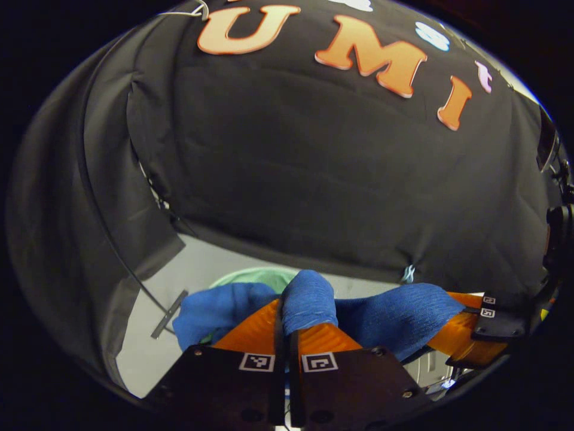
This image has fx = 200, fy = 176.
1. Which has more distance from the camera: the spot at <151, 273> or the spot at <347, 85>? Reply in plain English.
Seen from the camera, of the spot at <347, 85> and the spot at <151, 273> the further one is the spot at <151, 273>.
2. Could you estimate how far the spot at <228, 94> is from the camera? Reply in plain English.
Along the camera's viewing axis, the spot at <228, 94> is 36.8 centimetres out.
3. 40 centimetres — is the spot at <131, 235> closer than that to the camera? Reply YES or NO.
NO
4. farther from camera: the spot at <360, 114> than the spot at <157, 291>? Reply YES or NO.
NO
5. how far away is the spot at <167, 243> from the camera in this shot
Reply in plain English.
The distance from the camera to the spot at <167, 243> is 69.5 centimetres.
6. Estimate, in the real 3D scene, the distance from the spot at <131, 235> to the spot at <167, 243>. Reply in plain English.
The distance of the spot at <131, 235> from the spot at <167, 243> is about 19.2 centimetres.
